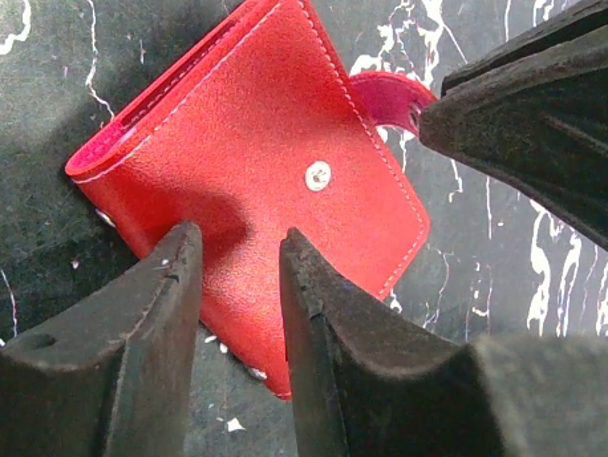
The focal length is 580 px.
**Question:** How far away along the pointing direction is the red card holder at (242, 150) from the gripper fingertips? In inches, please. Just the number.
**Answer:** 0.8

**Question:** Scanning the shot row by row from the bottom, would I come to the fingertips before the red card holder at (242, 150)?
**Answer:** yes

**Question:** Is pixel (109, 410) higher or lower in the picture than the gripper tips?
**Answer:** lower

